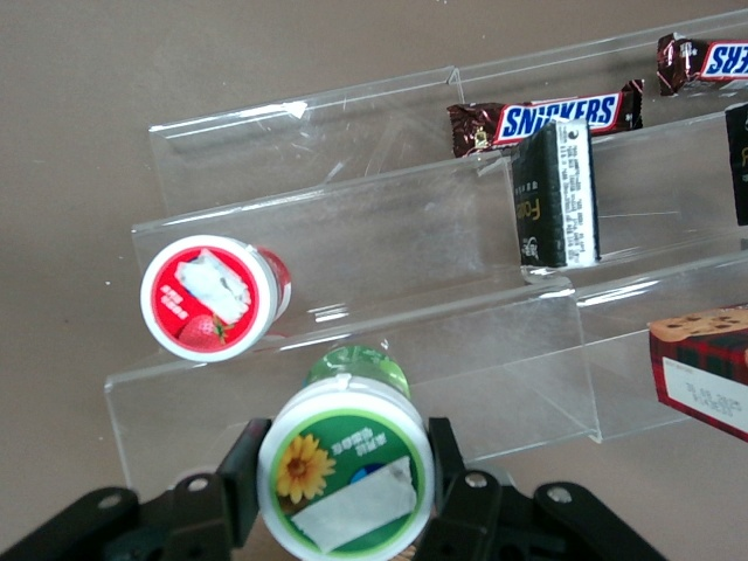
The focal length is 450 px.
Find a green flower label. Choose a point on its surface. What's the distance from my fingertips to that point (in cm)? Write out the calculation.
Where the fingertips would meet: at (351, 435), depth ≈ 15.5 cm
Green flower label: at (347, 466), depth ≈ 12.9 cm
Ahead = object depth - fingertip depth = 12.9 - 15.5 = -2.6 cm
Right of the fingertips ≈ 0.1 cm
Down from the fingertips ≈ 0.0 cm
Straight-line distance = √(ahead² + right² + down²) = √((-2.6)² + 0.1² + 0.0²) = 2.6 cm
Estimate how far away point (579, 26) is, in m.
0.369
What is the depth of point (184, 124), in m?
0.354
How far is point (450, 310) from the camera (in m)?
0.221
